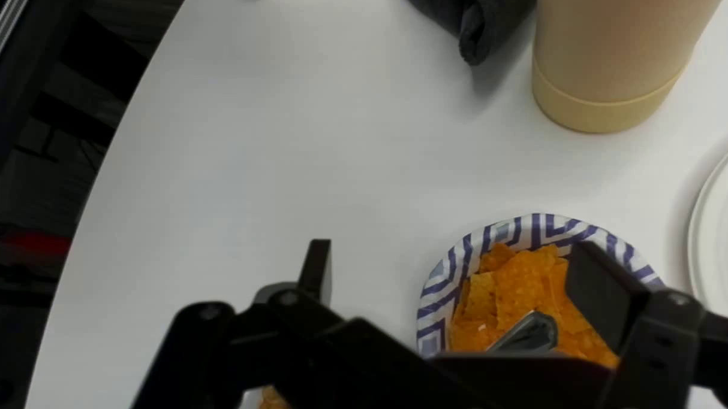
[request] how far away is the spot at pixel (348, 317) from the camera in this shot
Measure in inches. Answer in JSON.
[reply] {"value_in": 13.6}
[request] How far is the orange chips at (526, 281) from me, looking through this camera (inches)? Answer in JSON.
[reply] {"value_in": 11.1}
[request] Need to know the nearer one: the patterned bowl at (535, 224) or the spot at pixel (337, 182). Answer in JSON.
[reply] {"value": "patterned bowl at (535, 224)"}
